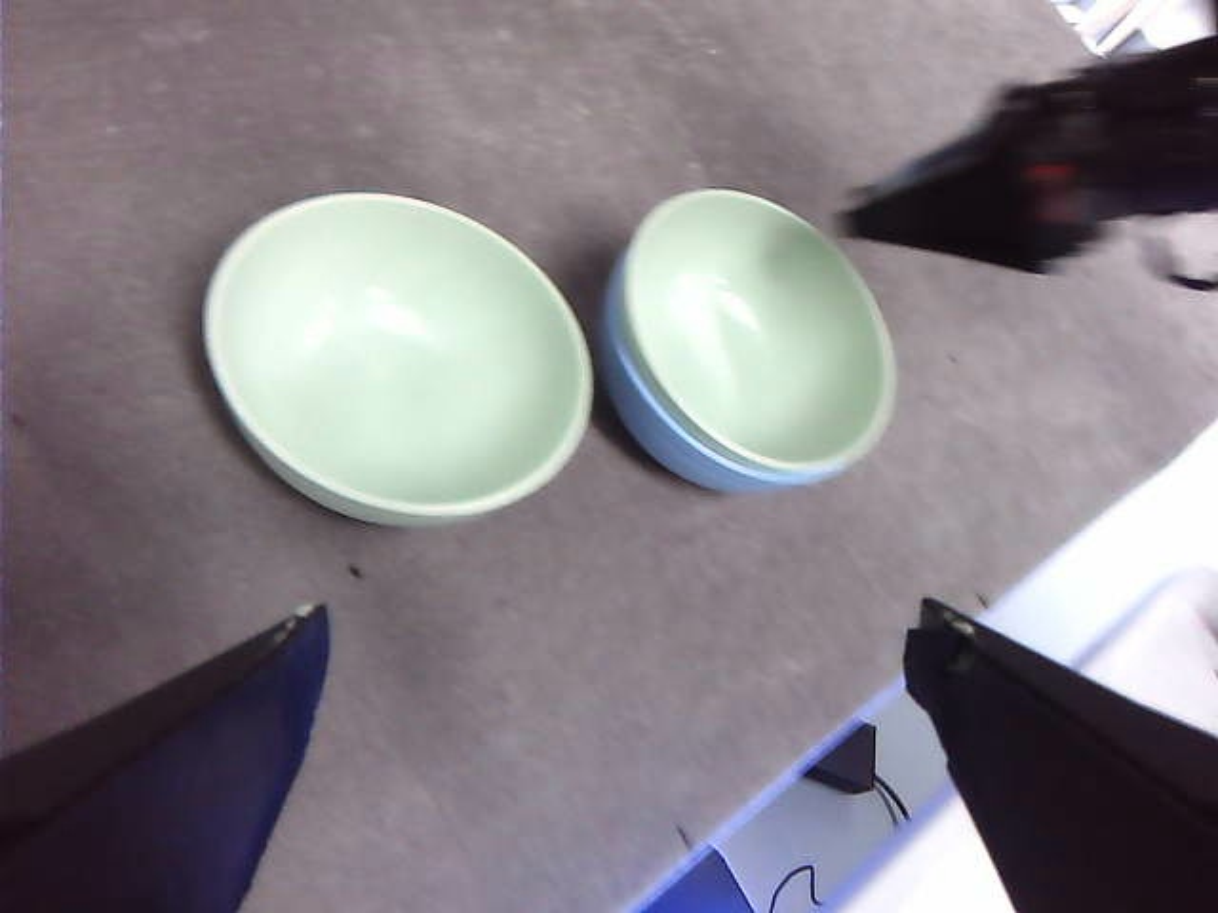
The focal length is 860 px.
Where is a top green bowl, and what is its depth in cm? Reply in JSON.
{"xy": [754, 324], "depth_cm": 46.0}
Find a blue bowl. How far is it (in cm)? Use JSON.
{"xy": [649, 419], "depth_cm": 37.8}
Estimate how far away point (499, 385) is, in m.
0.37
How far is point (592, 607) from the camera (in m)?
0.36
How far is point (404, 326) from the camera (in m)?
0.37
